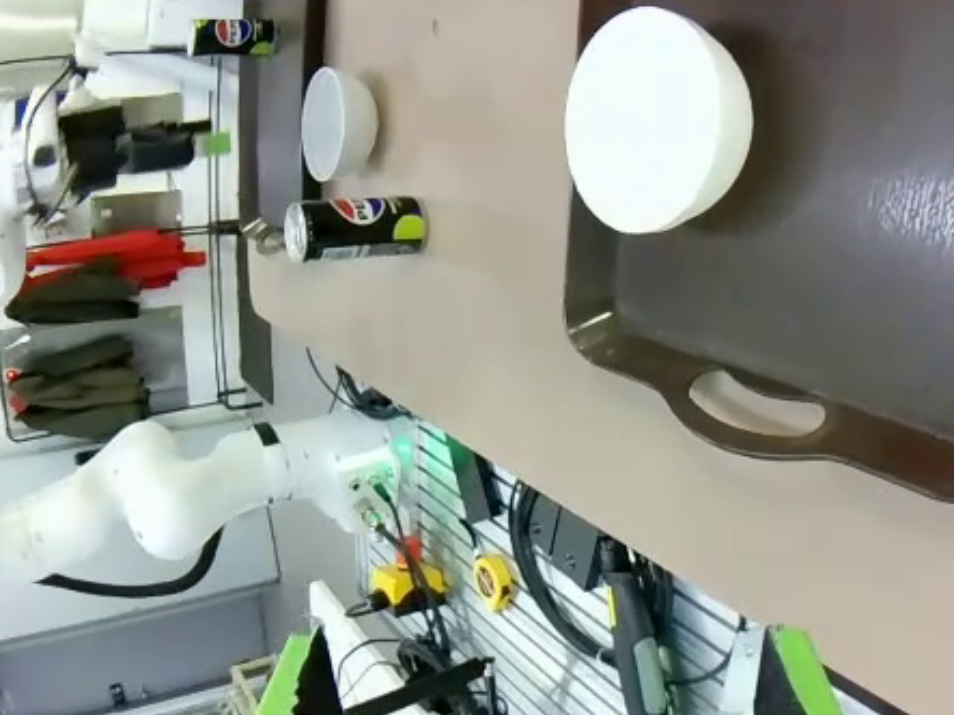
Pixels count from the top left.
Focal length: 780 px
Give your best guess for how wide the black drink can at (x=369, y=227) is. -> 2.0 inches
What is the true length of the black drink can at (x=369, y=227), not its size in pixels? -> 4.7 inches
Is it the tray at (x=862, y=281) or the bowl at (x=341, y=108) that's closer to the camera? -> The tray
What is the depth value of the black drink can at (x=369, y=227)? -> 24.8 inches
